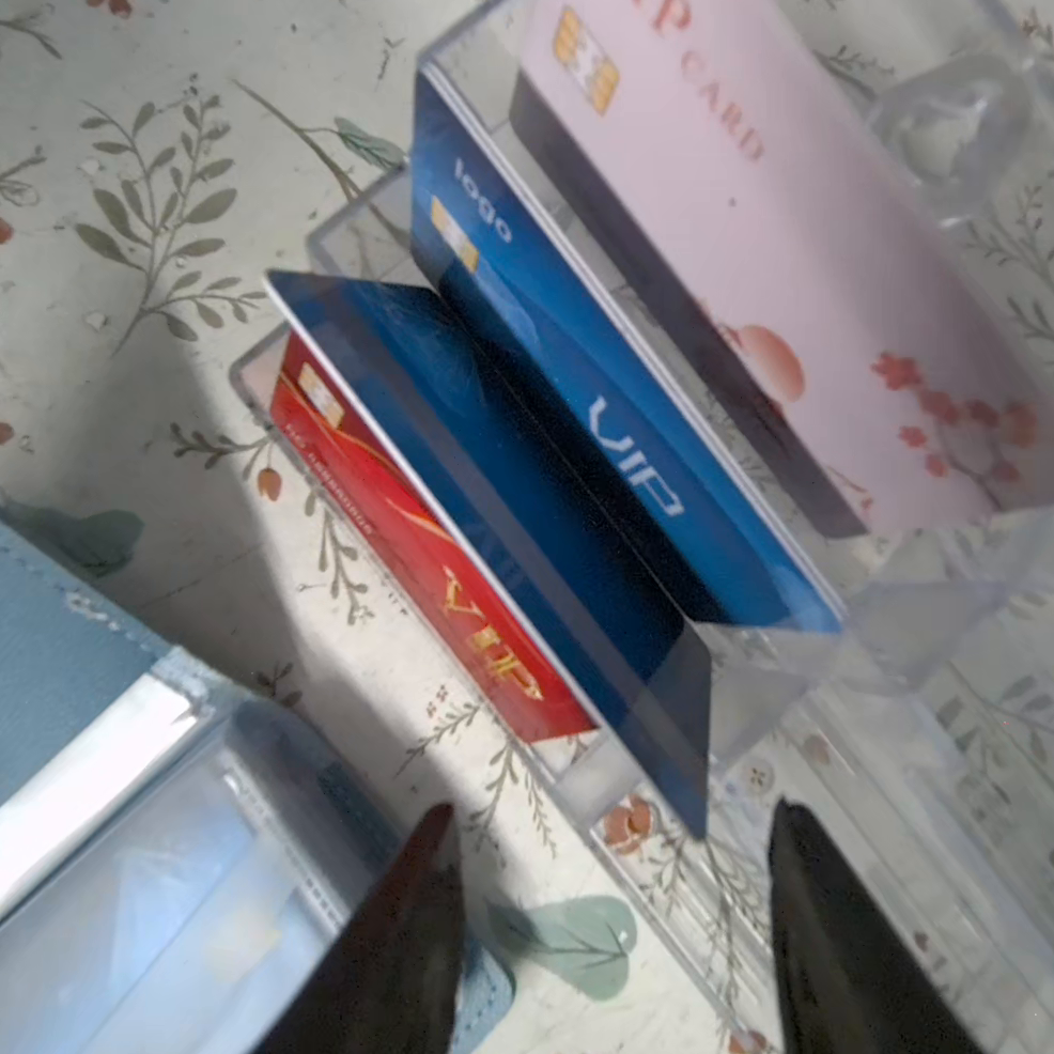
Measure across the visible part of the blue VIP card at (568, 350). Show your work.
Physical size: about 8.4 cm
Edge pixels: (413, 148), (779, 626)
Size in the image = sqrt((779 - 413)^2 + (626 - 148)^2) = 602 px
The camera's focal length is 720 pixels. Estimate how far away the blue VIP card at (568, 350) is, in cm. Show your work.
Depth = focal length * physical size / size in the image = 720 * 8.4 / 602 = 10.0 cm
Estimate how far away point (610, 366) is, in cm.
9.9
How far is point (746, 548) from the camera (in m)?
0.100
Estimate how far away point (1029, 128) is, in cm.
19.0
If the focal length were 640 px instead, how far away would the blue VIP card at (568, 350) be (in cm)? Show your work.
Depth = focal length * physical size / size in the image = 640 * 8.4 / 602 = 8.9 cm
